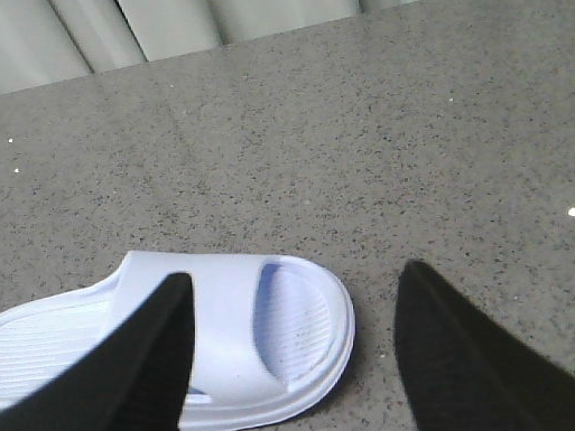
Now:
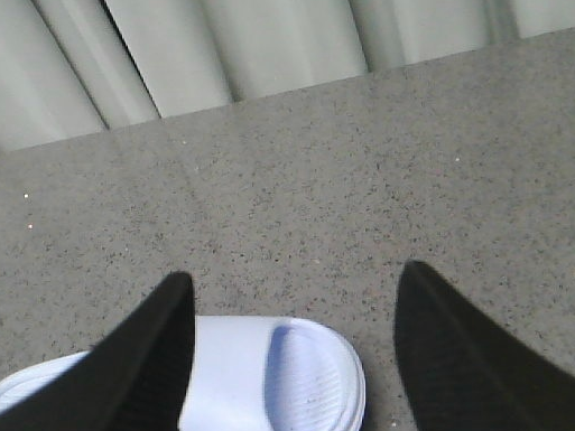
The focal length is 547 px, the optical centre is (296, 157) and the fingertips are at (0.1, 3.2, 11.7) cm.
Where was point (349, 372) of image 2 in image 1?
[338, 306]
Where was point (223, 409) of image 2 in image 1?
[213, 343]
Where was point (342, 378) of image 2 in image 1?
[332, 312]
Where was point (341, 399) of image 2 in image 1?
[330, 332]
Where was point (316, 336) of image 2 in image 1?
[306, 273]
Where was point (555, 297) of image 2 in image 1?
[546, 233]
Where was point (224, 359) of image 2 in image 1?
[213, 296]
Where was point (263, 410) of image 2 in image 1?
[253, 343]
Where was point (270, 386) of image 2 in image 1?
[259, 321]
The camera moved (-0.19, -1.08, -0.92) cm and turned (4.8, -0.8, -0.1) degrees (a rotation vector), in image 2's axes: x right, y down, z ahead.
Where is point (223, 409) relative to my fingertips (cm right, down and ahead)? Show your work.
Match in image 1: (213, 343)
Lens distortion: small, but the parallax is too slight for a reliable depth
Estimated depth: about 27.2 cm
Right of the camera = (x - centre x) * depth / focal length = (223 - 296) * 27.2 / 547 = -3.6 cm
Down from the camera = (y - centre y) * depth / focal length = (409 - 157) * 27.2 / 547 = 12.5 cm
Offset = (right, down, depth) - fingertips = (-3.6, 12.5, 27.2) - (0.1, 3.2, 11.7) = (-3.7, 9.3, 15.5) cm
Between the fingers? no
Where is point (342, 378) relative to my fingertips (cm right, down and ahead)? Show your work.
Match in image 1: (332, 312)
Lens distortion: small, but the parallax is too slight for a reliable depth
Estimated depth: about 29.0 cm
Right of the camera = (x - centre x) * depth / focal length = (342 - 296) * 29.0 / 547 = 2.4 cm
Down from the camera = (y - centre y) * depth / focal length = (378 - 157) * 29.0 / 547 = 11.7 cm
Offset = (right, down, depth) - fingertips = (2.4, 11.7, 29.0) - (0.1, 3.2, 11.7) = (2.3, 8.5, 17.3) cm
Between the fingers? no
